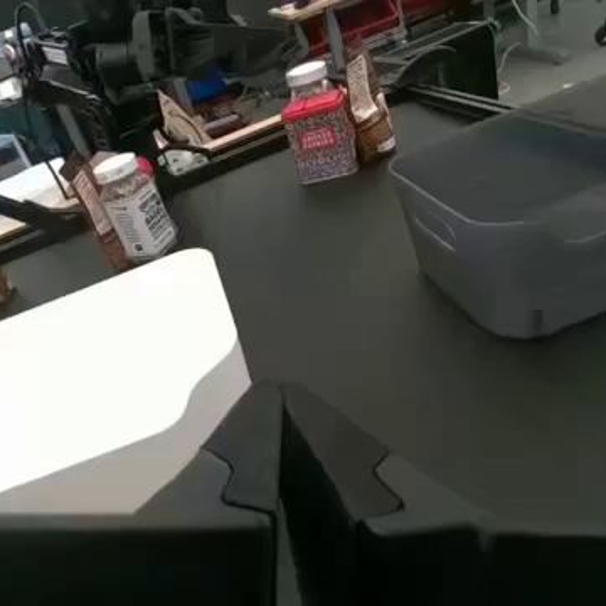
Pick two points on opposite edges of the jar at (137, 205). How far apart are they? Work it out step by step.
True size ≈ 5.5 cm
Opposite edges: (109, 220), (159, 195)
Size in pixels = √((159 − 109)² + (220 − 195)²) = 56 px
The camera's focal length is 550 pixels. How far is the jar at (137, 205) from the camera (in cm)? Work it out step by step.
Depth = focal length × true size ÷ size in pixels = 550 × 5.5 ÷ 56 = 54.0 cm
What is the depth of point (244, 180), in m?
0.691
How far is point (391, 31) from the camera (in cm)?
457.0
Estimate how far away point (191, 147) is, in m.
0.754
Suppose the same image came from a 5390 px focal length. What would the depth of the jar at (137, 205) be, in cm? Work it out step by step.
Depth = focal length × true size ÷ size in pixels = 5390 × 5.5 ÷ 56 = 529.4 cm
